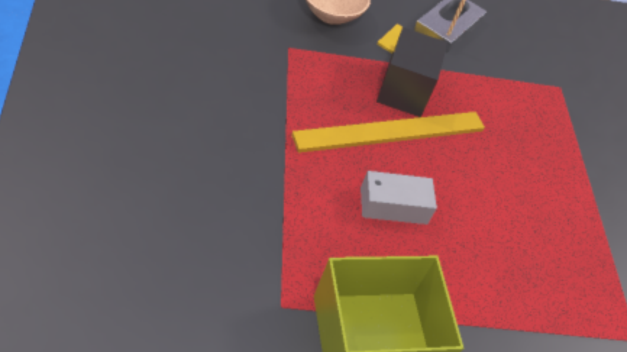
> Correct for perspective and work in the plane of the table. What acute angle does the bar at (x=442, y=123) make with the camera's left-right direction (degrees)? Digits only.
17
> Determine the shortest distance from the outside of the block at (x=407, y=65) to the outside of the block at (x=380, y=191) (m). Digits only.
0.108
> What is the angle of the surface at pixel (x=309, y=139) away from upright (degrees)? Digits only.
89
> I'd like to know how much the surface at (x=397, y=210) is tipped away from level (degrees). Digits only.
88
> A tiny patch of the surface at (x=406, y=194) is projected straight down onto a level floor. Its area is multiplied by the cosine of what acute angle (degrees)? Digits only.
0
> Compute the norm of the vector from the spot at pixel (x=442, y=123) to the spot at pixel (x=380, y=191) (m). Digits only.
0.150
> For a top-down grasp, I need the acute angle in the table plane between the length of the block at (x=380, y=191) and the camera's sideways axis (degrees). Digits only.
1
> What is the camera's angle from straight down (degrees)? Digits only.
40
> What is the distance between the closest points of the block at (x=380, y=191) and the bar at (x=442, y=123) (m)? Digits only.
0.053
